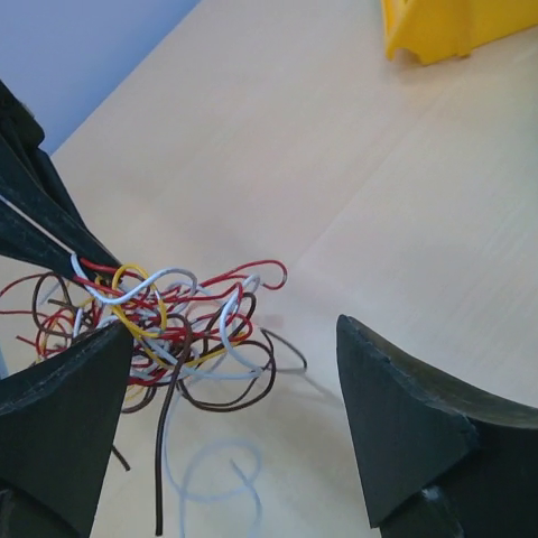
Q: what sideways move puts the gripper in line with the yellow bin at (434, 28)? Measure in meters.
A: right 0.148
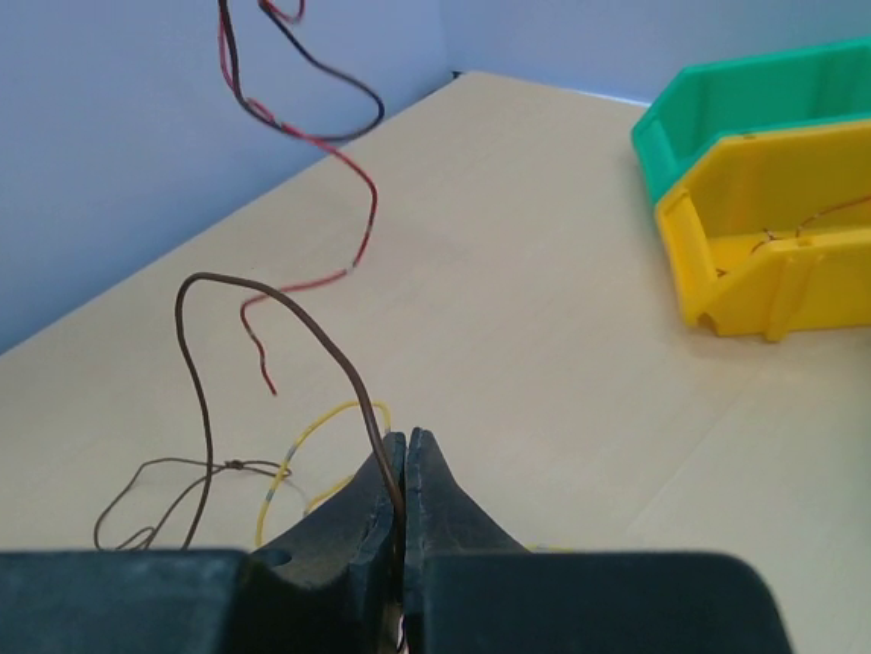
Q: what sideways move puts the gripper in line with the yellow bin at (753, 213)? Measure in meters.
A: right 0.238
